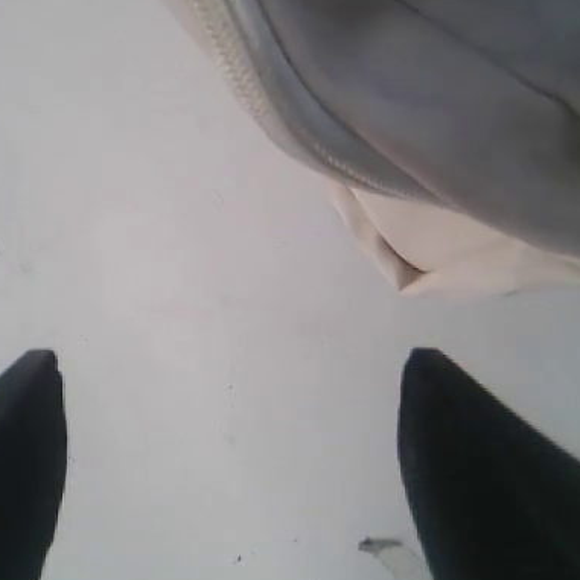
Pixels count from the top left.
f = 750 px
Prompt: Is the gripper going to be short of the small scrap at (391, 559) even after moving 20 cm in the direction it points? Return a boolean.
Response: False

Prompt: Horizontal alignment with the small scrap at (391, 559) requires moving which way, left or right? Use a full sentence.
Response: Relative to the gripper, the small scrap at (391, 559) is on the right.

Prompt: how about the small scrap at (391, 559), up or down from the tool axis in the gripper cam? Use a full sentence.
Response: The gripper, to aim squarely at the small scrap at (391, 559), must move in the image down.

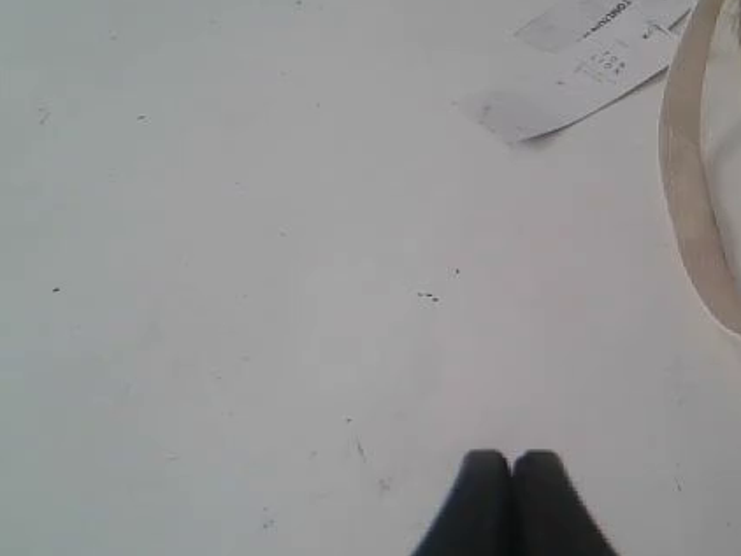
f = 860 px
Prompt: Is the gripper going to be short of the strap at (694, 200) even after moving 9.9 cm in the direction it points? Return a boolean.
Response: True

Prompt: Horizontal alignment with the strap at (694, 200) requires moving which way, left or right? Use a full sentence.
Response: Relative to the gripper, the strap at (694, 200) is on the right.

